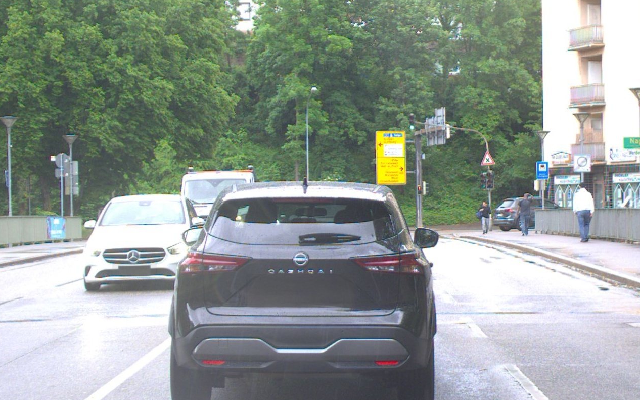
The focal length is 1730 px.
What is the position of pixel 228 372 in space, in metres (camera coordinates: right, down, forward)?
(-0.58, 1.10, 11.09)

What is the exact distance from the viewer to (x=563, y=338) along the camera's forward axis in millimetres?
18513

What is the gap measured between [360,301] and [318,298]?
27cm

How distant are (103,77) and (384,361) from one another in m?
68.9

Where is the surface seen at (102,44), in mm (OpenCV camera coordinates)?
(-9893, -7034, 79174)

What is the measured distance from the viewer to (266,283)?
11141 millimetres

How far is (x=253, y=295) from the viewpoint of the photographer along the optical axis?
1116cm

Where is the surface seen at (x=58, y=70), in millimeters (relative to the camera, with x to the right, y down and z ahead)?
(-11735, -5784, 78290)

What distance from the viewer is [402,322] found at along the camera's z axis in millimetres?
11051

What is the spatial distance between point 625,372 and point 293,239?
5004mm

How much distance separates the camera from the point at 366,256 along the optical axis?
36.2 feet

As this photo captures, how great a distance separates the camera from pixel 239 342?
1102cm

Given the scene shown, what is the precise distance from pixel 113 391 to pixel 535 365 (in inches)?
165

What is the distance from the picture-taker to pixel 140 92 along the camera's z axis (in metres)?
79.3

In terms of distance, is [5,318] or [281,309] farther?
[5,318]

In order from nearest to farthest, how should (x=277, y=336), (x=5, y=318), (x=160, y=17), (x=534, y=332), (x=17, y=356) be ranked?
1. (x=277, y=336)
2. (x=17, y=356)
3. (x=534, y=332)
4. (x=5, y=318)
5. (x=160, y=17)

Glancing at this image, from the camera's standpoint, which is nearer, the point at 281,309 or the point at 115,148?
the point at 281,309

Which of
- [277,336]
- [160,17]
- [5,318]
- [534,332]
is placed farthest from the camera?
[160,17]

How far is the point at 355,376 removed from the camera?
36.2 feet

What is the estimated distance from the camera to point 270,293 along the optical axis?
35.4 feet

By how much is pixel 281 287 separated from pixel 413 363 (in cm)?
97

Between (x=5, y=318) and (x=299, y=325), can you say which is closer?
(x=299, y=325)

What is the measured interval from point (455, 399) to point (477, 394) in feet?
1.47
